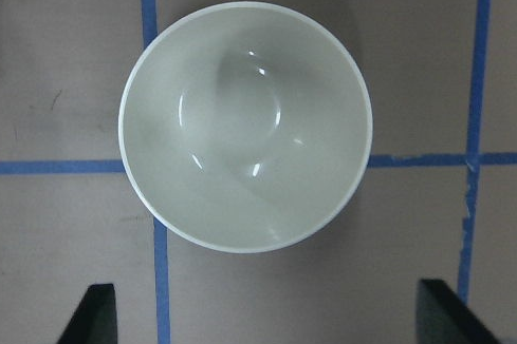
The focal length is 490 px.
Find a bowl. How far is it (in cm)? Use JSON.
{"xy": [246, 113], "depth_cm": 36.1}
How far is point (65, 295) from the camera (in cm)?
37.9
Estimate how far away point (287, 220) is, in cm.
32.5
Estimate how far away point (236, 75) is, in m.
0.355
